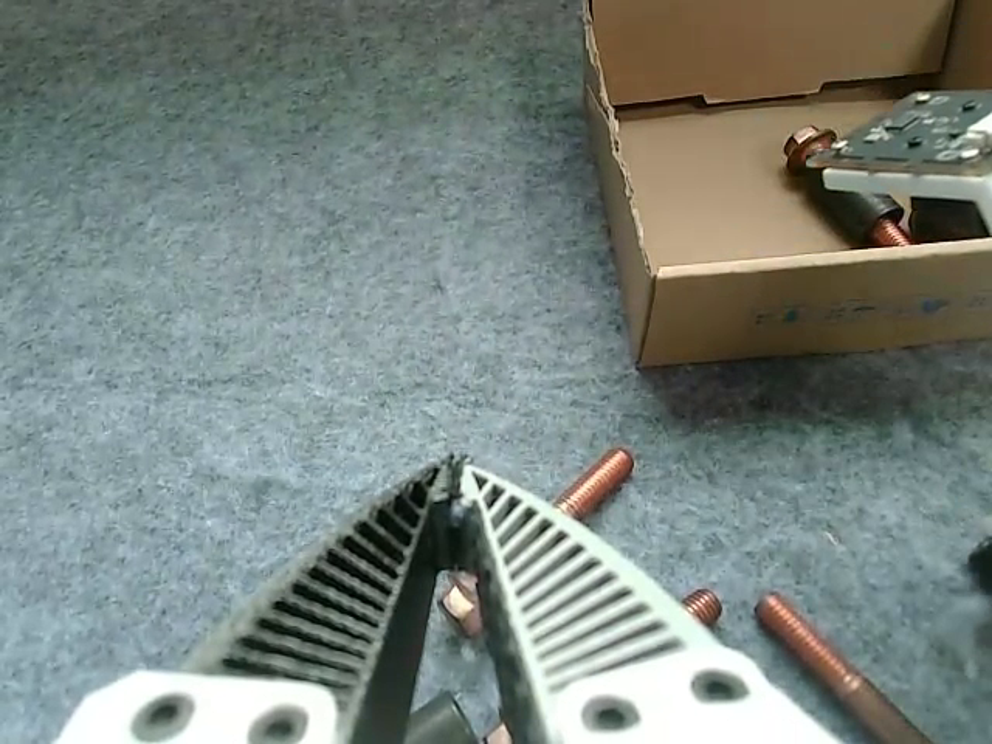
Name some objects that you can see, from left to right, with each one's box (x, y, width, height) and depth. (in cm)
- copper bolt: [439, 448, 195, 189]; 19.4 cm
- copper bolt: [482, 589, 240, 155]; 19.6 cm
- cardboard box: [584, 0, 408, 366]; 31.0 cm
- copper bolt: [755, 594, 177, 150]; 19.4 cm
- copper bolt: [784, 126, 130, 120]; 27.1 cm
- black plastic cylinder: [804, 169, 101, 77]; 25.7 cm

